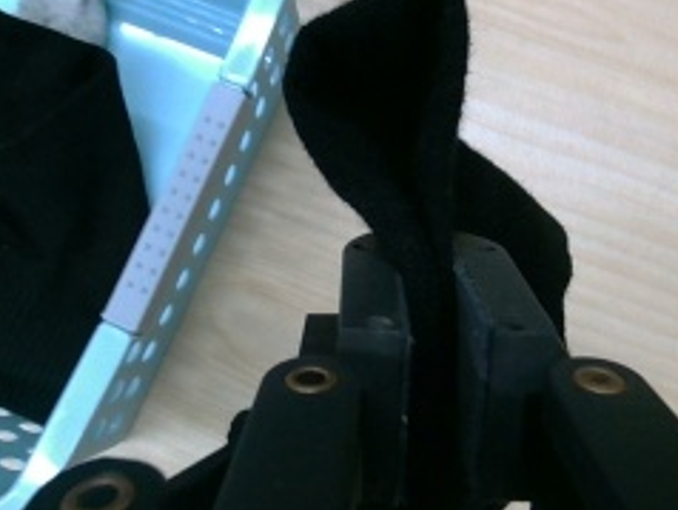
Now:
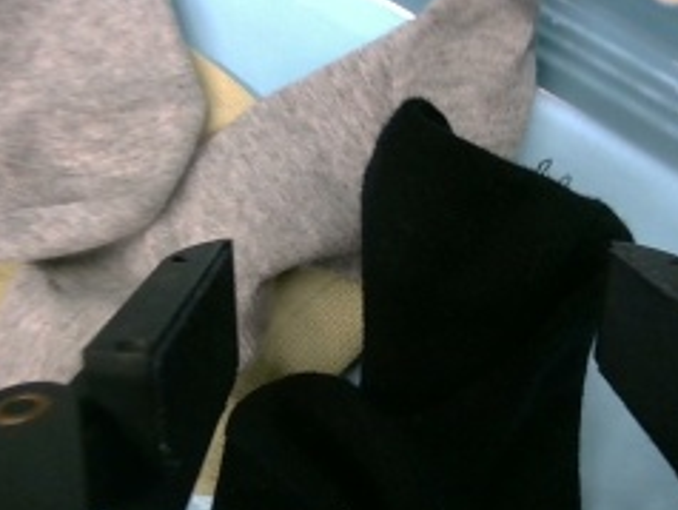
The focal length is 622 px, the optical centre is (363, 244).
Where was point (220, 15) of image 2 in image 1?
out of view
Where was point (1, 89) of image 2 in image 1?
out of view
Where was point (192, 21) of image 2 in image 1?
out of view
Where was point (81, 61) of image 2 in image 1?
out of view
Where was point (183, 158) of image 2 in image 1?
out of view
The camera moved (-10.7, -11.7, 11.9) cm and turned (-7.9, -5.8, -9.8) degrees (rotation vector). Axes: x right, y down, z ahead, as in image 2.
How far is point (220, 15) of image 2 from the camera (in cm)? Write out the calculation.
Same point in image 1: out of view, so can't triangulate
Depth ~ 16.6 cm
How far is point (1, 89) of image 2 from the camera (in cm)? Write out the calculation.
Same point in image 1: out of view, so can't triangulate
Depth ~ 15.1 cm
